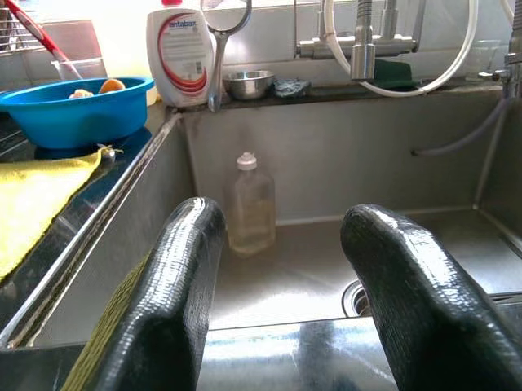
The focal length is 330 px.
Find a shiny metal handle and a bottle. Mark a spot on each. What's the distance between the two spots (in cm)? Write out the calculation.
Shiny metal handle: at (222, 37), depth ≈ 49.1 cm
Bottle: at (250, 197), depth ≈ 50.4 cm
Difference in the image plane ≈ 24.7 cm
Depth difference = 50.4 − 49.1 = 1.3 cm
Total distance = √(difference in the image plane² + depth difference²) = √(24.7² + 1.3²) = 24.7 cm
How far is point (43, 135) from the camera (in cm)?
33.6
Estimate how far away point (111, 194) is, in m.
0.25
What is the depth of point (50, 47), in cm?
45.1
